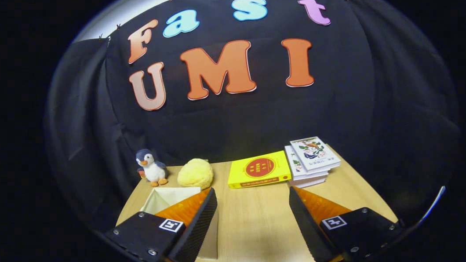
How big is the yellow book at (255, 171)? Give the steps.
Real size ~ 26.2 cm
Edge pixels: (228, 177), (288, 164)
Apparent size = sqrt((288 - 228)**2 + (177 - 164)**2) = 61 px
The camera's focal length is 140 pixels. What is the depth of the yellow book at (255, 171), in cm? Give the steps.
Depth = focal length * real size / apparent size = 140 * 26.2 / 61 = 60.1 cm
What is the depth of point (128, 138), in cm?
81.4
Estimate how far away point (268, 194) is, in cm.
51.6
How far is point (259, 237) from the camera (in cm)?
32.9
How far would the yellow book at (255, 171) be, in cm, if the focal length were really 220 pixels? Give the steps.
Depth = focal length * real size / apparent size = 220 * 26.2 / 61 = 94.5 cm
